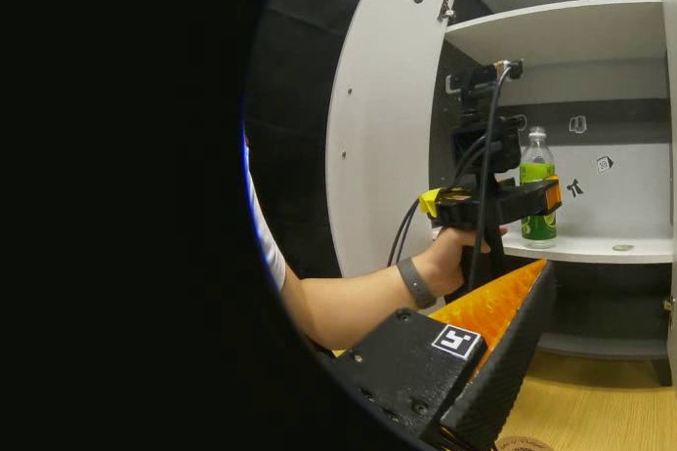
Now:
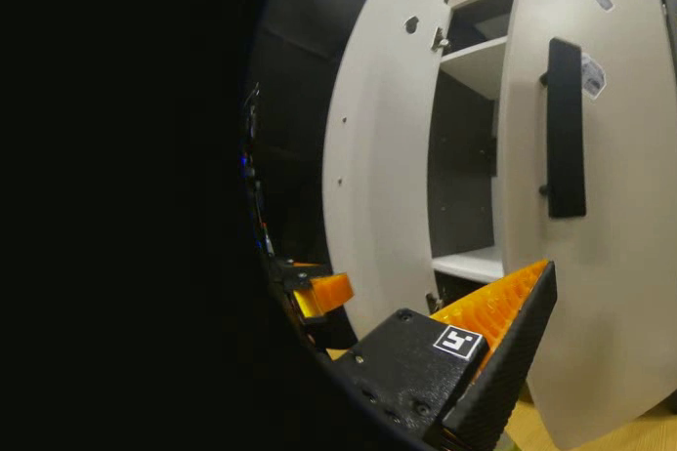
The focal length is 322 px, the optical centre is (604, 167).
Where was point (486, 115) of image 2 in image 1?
[484, 88]
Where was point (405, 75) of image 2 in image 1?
[411, 45]
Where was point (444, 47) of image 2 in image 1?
[450, 17]
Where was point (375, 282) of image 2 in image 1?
[375, 250]
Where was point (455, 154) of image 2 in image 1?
[454, 126]
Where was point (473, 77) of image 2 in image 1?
[476, 47]
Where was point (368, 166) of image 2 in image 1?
[372, 137]
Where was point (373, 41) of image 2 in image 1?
[380, 12]
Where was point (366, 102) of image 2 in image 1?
[372, 72]
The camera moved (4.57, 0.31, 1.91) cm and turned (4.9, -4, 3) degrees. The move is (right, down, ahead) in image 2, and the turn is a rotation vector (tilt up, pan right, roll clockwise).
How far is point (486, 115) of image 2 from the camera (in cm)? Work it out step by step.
In image 1: (484, 88)
Lens distortion: too large to triangulate
Depth ~ 84.1 cm
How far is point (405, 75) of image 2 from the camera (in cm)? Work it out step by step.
In image 1: (411, 45)
Lens distortion: too large to triangulate
Depth ~ 53.0 cm
